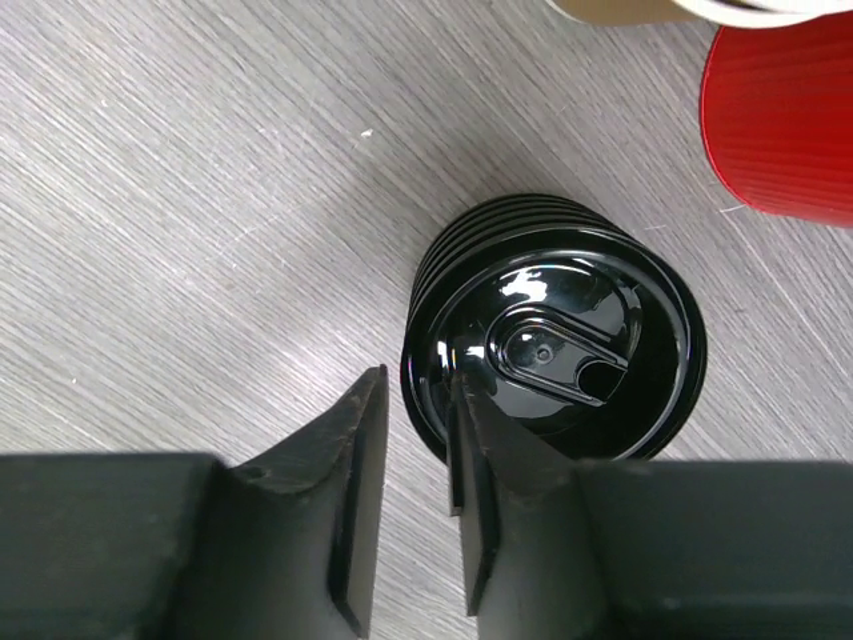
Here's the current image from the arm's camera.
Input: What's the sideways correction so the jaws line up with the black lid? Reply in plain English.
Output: Roughly 3.4 cm to the right.
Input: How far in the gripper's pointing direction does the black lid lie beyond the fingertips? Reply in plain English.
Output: 1.7 cm from the fingertips.
